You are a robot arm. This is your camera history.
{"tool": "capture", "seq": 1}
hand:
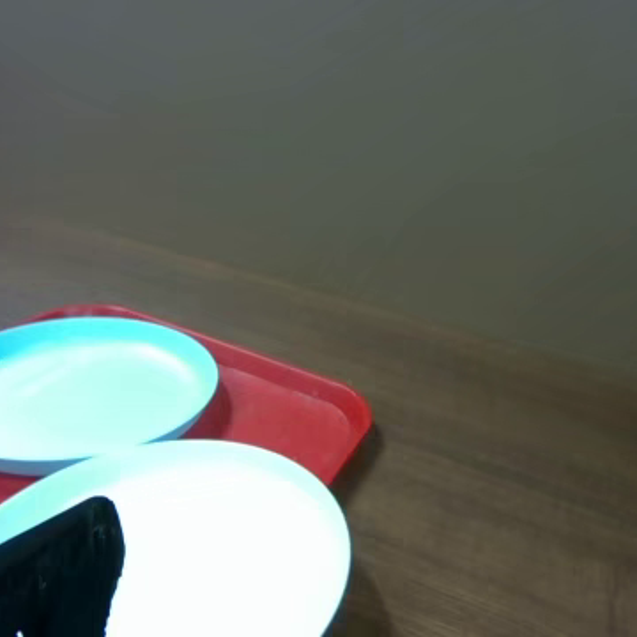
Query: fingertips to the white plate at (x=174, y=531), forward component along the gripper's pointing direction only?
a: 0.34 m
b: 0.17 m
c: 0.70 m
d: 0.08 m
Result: b
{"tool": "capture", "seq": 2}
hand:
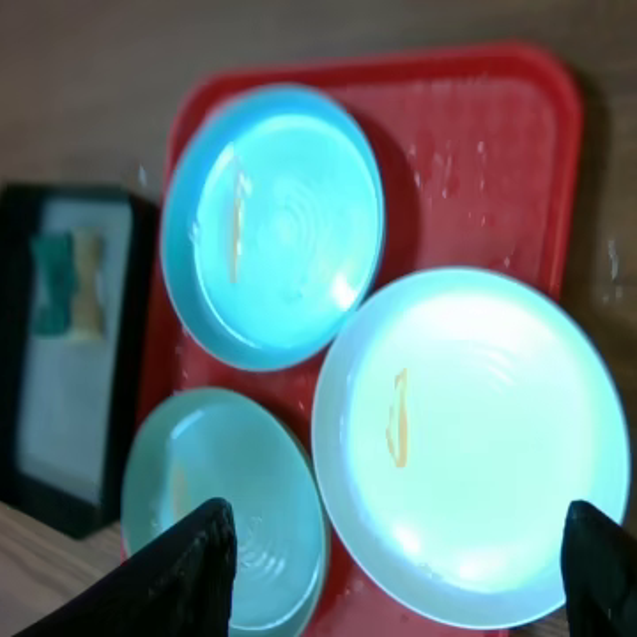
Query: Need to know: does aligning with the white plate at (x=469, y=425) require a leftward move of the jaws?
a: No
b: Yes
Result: a
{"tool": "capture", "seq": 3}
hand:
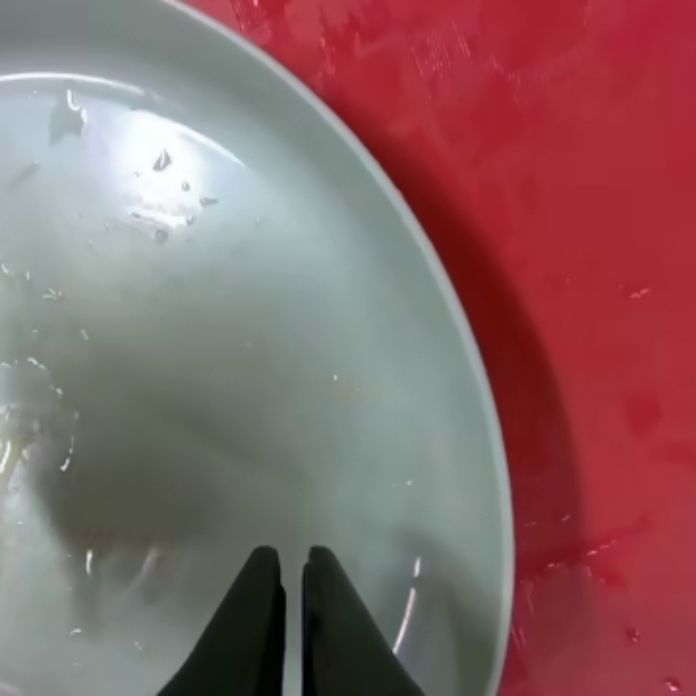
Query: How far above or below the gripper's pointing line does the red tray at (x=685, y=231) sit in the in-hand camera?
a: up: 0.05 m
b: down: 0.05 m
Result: a
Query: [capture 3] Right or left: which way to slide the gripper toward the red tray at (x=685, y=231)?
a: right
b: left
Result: a
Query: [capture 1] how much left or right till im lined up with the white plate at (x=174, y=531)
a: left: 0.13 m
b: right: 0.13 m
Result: a
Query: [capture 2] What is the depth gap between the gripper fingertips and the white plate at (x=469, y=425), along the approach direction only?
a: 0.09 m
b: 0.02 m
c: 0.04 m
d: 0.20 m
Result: d
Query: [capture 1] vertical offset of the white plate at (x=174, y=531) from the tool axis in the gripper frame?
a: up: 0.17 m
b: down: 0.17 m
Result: b
